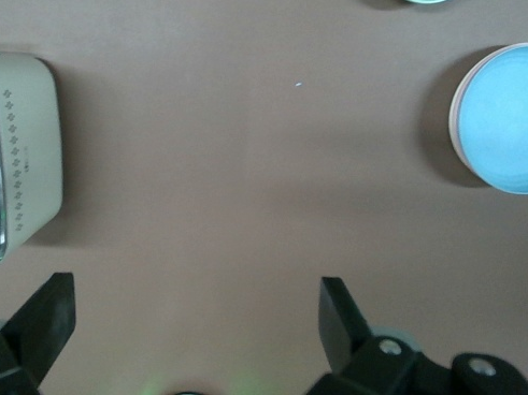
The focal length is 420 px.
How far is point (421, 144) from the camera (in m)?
0.60
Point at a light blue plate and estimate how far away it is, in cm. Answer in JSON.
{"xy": [511, 105], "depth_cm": 58.2}
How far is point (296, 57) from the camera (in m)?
0.59
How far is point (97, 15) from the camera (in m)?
0.59
